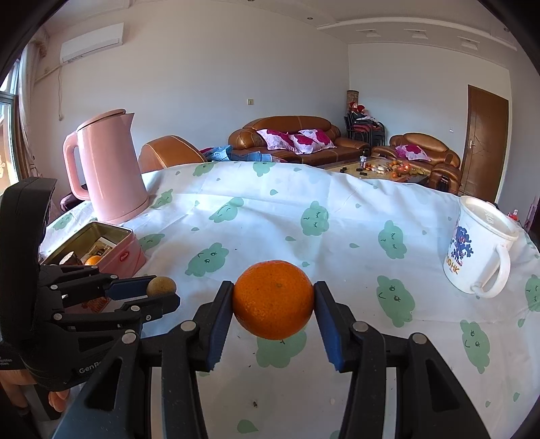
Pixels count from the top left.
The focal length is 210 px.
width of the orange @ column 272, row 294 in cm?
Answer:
4.3
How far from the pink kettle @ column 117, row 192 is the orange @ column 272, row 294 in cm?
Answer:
39.6
